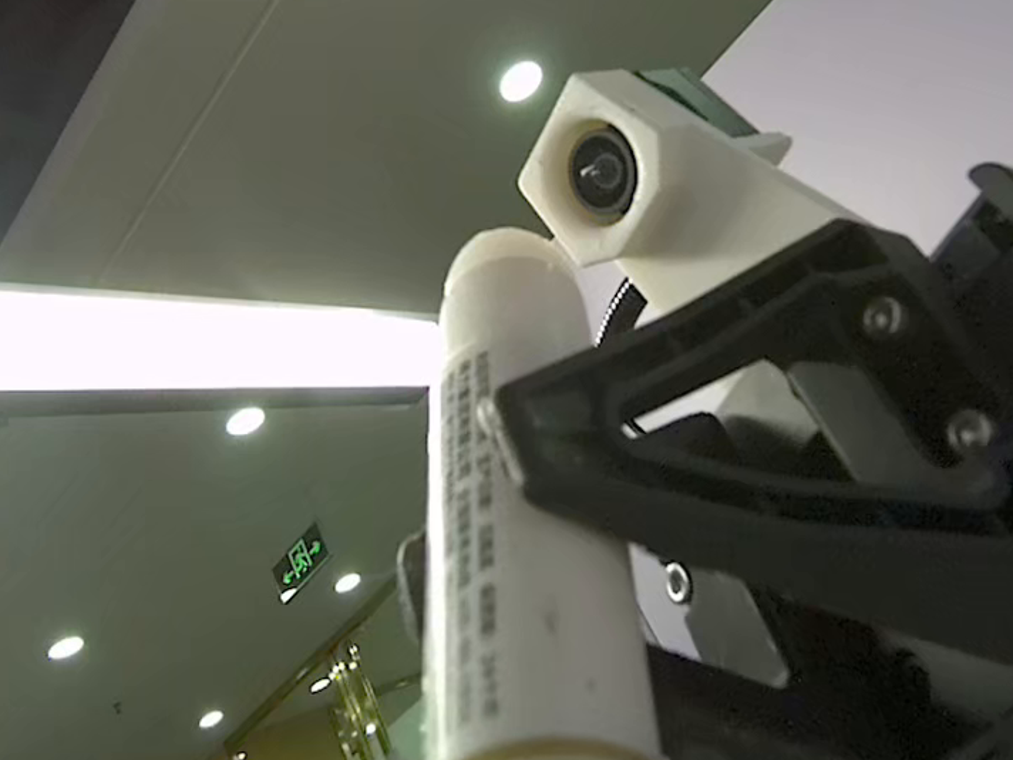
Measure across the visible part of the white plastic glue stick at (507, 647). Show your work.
Actual size ≈ 2.2 cm
Endpoints: (424, 647), (642, 647)
Size in the image = 642 − 424 = 218 px
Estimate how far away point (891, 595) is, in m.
0.125
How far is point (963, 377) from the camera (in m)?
0.141
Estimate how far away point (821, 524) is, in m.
0.120
